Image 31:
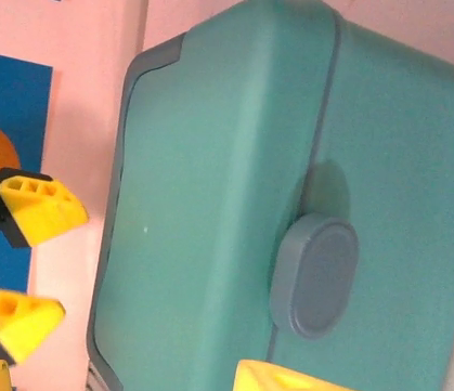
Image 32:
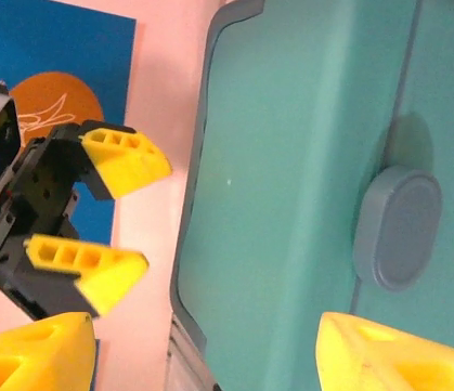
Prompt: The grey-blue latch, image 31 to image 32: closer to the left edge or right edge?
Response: right edge

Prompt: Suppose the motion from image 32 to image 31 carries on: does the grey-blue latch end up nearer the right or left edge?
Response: left

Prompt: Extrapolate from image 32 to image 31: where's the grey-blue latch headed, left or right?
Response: left

